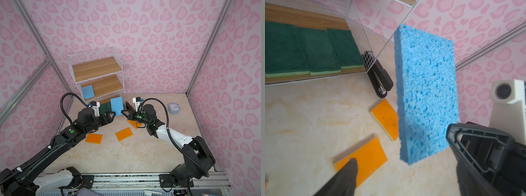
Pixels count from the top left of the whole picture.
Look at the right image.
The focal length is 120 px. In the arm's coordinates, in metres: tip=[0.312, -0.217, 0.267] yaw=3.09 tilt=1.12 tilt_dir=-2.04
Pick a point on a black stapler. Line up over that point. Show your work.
Black stapler: pixel (380, 80)
Going straight down, the gripper lands at: (331, 167)
Error right in the picture ≈ 0.075 m
Error up in the picture ≈ 0.229 m
Picture right, in the arm's axes = (cos(yaw), sin(yaw)) = (cos(3.09), sin(3.09)) = (-0.999, 0.052)
Picture up, in the arm's axes = (-sin(yaw), cos(yaw)) = (-0.052, -0.999)
Move = error right · picture right + error up · picture up = 0.075 · (-0.999, 0.052) + 0.229 · (-0.052, -0.999) = (-0.087, -0.225) m
New position = tip + move = (0.312, -0.217) + (-0.087, -0.225) = (0.225, -0.442) m
Distance to move = √((-0.087)² + (-0.225)²) = 0.241 m
Lined up already (within 0.02 m)? 0.241 ≥ 0.02, so no
